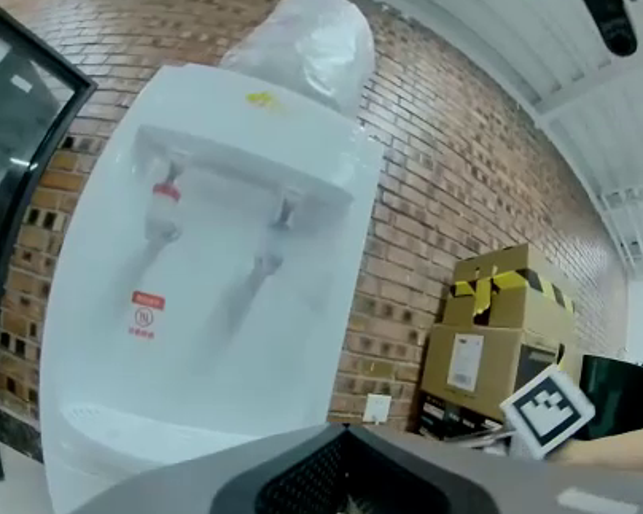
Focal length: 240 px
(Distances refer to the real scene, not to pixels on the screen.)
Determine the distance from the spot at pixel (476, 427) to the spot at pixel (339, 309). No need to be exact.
56 centimeters
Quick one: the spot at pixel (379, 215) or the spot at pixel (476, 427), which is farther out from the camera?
the spot at pixel (379, 215)
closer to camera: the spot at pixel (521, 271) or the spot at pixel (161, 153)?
the spot at pixel (161, 153)
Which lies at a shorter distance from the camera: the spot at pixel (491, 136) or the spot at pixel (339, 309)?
the spot at pixel (339, 309)
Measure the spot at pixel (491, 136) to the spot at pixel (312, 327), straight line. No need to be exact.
148 centimeters
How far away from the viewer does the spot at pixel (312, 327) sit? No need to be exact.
25 centimeters
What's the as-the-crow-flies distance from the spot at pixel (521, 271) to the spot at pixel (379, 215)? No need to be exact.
45 centimeters
